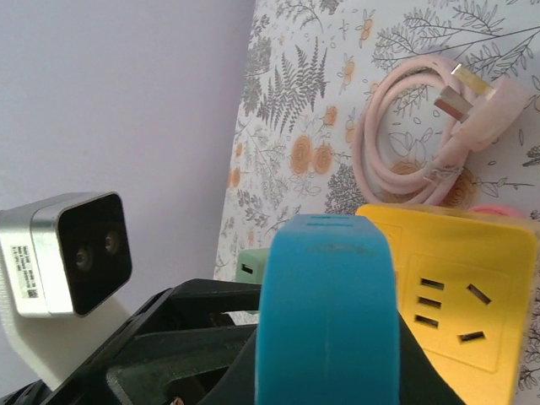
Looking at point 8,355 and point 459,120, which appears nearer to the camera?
point 459,120

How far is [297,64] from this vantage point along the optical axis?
1.297 feet

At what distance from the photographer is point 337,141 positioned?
12.49 inches

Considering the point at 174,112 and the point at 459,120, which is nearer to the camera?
the point at 459,120

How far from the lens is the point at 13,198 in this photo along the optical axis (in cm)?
50.0

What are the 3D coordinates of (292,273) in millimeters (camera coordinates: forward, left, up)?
(64, -4, -13)

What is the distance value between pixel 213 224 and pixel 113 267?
1.500 feet

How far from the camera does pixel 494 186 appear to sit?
18.6cm

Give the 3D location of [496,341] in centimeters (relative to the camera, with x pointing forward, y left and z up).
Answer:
(10.2, -6.8, -4.2)

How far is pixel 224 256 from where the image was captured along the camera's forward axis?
1.800 ft

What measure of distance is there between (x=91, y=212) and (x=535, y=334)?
206 millimetres

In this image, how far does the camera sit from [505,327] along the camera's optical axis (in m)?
0.100

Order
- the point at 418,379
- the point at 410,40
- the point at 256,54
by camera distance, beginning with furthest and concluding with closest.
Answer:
the point at 256,54 → the point at 410,40 → the point at 418,379

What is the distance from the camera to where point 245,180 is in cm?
49.7

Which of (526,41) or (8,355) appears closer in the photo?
(526,41)

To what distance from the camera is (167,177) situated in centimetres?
57.3

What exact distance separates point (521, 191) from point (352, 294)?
0.527 ft

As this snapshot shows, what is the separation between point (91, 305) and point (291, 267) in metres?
0.112

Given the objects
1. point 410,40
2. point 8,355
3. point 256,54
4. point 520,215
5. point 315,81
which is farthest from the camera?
point 8,355

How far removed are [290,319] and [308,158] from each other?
30.8cm

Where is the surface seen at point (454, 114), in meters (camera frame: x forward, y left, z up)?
(0.174, -0.092, 0.044)

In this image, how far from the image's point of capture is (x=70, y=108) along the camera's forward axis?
1.656 ft

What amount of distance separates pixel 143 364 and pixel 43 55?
48.8cm
